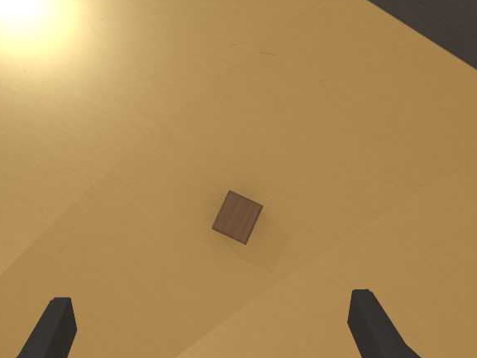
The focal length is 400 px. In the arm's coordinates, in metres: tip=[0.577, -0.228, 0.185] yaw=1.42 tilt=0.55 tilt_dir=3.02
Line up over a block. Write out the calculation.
Block: at (237, 217)
Going straight down, the gripper lands at: (214, 271)
Gap right in the picture ≈ 0.014 m
Gap up in the picture ≈ 0.034 m
Picture right, in the arm's axes = (cos(yaw), sin(yaw)) = (cos(1.42), sin(1.42)) = (0.150, 0.989)
Picture up, in the arm's axes = (-sin(yaw), cos(yaw)) = (-0.989, 0.150)
Move = gap right × picture right + gap up × picture up = 0.014 × (0.150, 0.989) + 0.034 × (-0.989, 0.150) = (-0.032, 0.019) m
Target = tip + move = (0.577, -0.228) + (-0.032, 0.019) = (0.545, -0.209) m
Length of the move = √((-0.032)² + 0.019²) = 0.037 m
Lined up before moving (within 0.02 m)? 0.037 ≥ 0.02, so no
